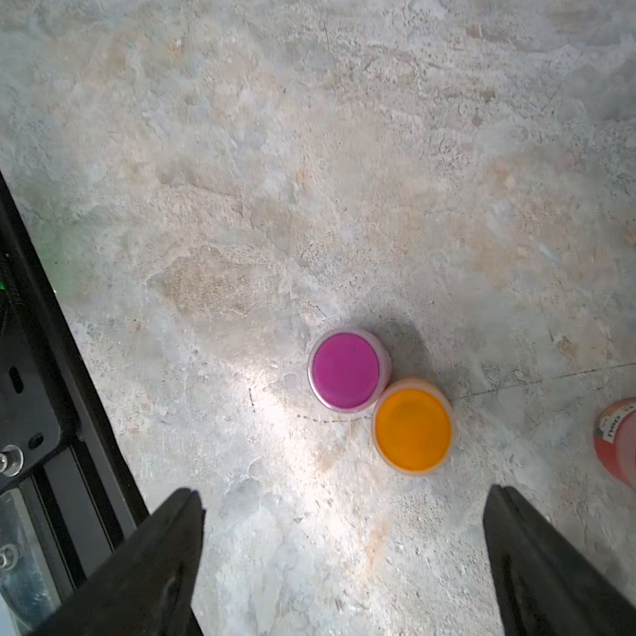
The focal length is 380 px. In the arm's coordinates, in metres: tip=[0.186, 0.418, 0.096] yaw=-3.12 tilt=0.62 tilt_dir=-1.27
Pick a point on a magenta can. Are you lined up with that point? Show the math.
Magenta can: pixel (348, 370)
Where the gripper would land if it went straight down: (374, 430)
Offset right in the image ≈ -0.007 m
Offset up in the image ≈ 0.028 m
Image right, in the arm's axes = (cos(yaw), sin(yaw)) = (cos(-3.12), sin(-3.12)) = (-1.000, -0.022)
Image up, in the arm's axes = (-sin(yaw), cos(yaw)) = (0.022, -1.000)
Move = offset right × image right + offset up × image up = -0.007 × (-1.000, -0.022) + 0.028 × (0.022, -1.000) = (0.008, -0.028) m
Target = tip + move = (0.186, 0.418) + (0.008, -0.028) = (0.194, 0.390) m
Length of the move = √(0.008² + (-0.028)²) = 0.029 m
Lined up (within 0.02 m)? 0.029 ≥ 0.02, so no
